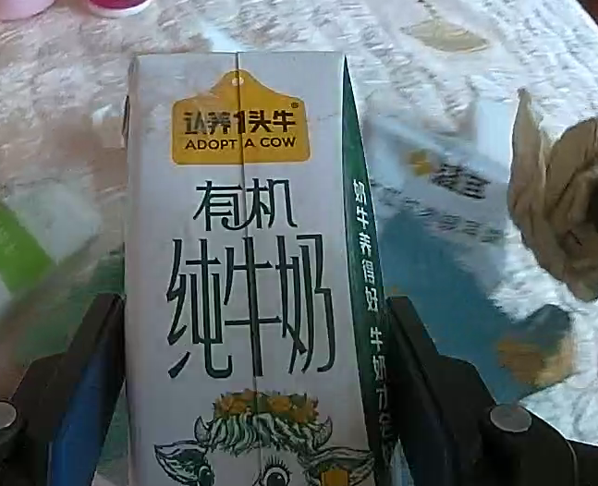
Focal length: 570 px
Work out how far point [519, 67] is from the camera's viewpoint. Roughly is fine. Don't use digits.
Thirty-nine centimetres
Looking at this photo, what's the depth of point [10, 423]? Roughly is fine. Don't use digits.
Seven centimetres
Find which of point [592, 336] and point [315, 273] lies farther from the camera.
Point [592, 336]
